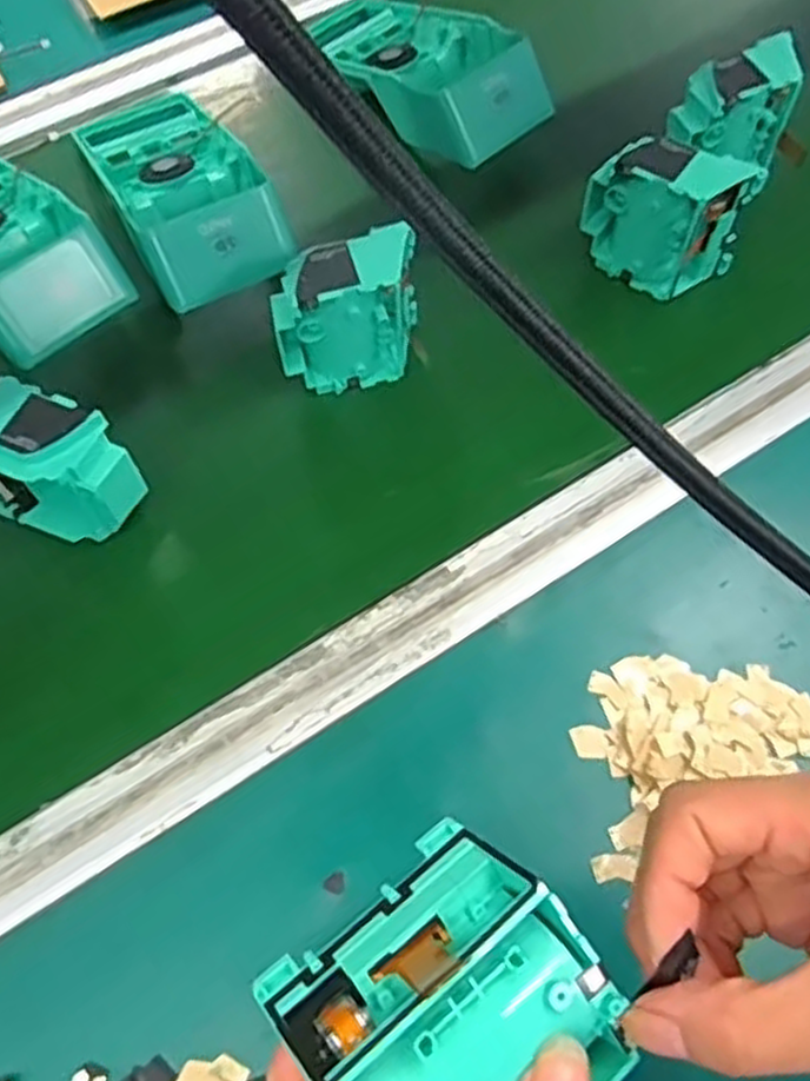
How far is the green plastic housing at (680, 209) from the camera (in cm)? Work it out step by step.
Endpoints: (586, 187), (736, 238)
True span ≈ 8.7 cm
Span in pixels = √((736 − 586)² + (238 − 187)²) = 158 px
Focal length ≈ 890 px
Distance from the camera = focal length × true span / span in pixels = 890 × 8.7 / 158 = 49.0 cm
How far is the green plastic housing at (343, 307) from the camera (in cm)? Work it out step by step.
Endpoints: (340, 241), (340, 395)
True span ≈ 7.9 cm
Span in pixels = 395 − 241 = 154 px
Distance from the camera = focal length × true span / span in pixels = 890 × 7.9 / 154 = 45.7 cm
